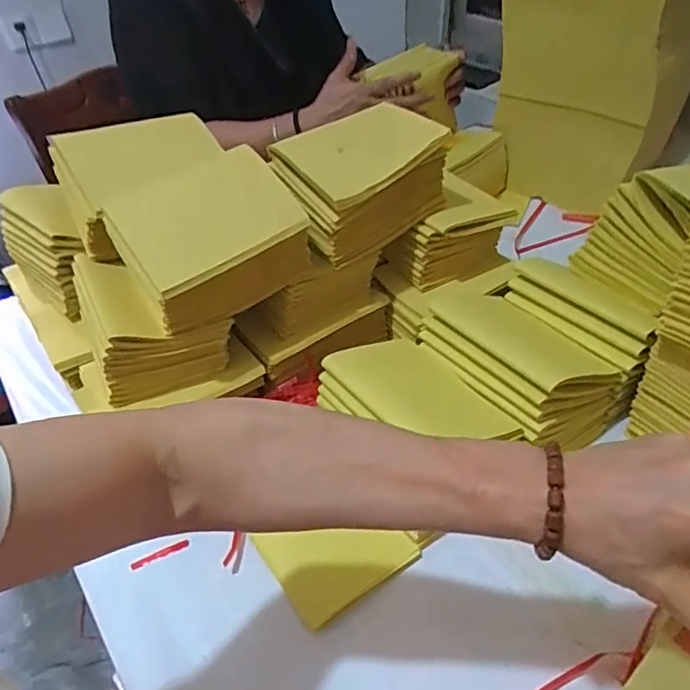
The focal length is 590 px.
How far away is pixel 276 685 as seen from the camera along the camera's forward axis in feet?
1.427

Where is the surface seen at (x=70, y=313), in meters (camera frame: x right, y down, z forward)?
(-0.318, -0.037, 0.678)

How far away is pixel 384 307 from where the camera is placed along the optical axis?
0.699 metres

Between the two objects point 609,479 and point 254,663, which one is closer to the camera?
point 609,479

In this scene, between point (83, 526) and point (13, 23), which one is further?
point (13, 23)

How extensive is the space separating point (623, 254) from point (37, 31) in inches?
75.89

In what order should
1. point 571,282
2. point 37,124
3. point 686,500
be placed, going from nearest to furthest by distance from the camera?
point 686,500 < point 571,282 < point 37,124

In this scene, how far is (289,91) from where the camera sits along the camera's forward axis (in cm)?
130.8

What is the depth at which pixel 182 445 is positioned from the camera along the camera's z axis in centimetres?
28.2

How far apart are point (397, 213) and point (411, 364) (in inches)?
6.50

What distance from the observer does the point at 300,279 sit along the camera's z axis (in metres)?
0.603

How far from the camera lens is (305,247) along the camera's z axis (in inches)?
22.76

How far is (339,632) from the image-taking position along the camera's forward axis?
0.462m

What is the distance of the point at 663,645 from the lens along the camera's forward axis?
0.311 meters

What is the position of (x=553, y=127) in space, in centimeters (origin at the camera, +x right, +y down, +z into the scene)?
(33.4, -34.9, 94.0)

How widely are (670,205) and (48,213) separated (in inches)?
27.76

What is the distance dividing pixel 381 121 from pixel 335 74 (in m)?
0.276

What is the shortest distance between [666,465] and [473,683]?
26.1 cm

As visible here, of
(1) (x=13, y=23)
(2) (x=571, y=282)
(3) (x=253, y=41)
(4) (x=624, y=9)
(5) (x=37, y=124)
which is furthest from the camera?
(1) (x=13, y=23)

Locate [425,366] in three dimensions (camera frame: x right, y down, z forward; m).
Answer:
(0.086, 0.023, 0.620)

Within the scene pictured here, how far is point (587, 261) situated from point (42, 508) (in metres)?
0.589

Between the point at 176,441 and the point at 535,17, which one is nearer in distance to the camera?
the point at 176,441

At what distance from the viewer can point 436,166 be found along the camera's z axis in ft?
2.082
